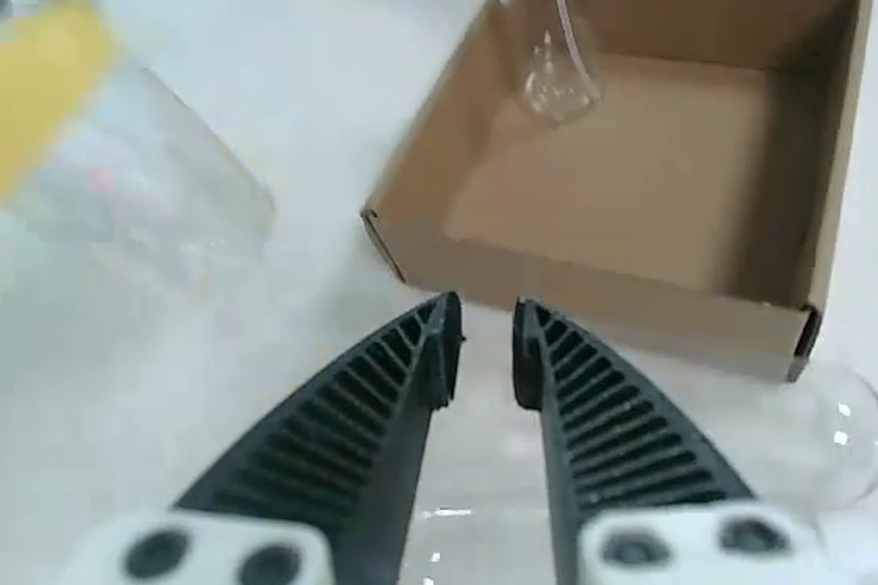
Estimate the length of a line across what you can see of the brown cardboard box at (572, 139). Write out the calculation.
Actual span ≈ 15.9 cm
Endpoints: (420, 115), (842, 182)
Apparent span = √((842 - 420)² + (182 - 115)²) = 427 px
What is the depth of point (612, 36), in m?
0.354
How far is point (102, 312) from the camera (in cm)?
31.9
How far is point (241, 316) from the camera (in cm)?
30.6
